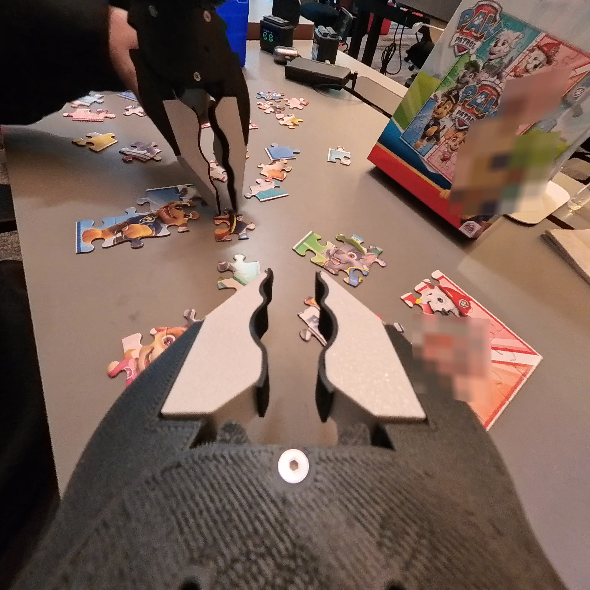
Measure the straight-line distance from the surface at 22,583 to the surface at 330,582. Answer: approx. 1.9 inches
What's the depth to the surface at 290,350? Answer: approx. 7.9 inches
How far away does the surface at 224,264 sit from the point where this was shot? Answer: approx. 9.4 inches
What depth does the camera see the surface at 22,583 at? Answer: approx. 1.6 inches
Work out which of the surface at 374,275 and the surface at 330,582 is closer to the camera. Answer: the surface at 330,582
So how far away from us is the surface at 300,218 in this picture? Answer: approx. 11.5 inches
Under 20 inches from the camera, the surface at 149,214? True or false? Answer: true
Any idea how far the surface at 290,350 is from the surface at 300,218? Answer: approx. 6.4 inches
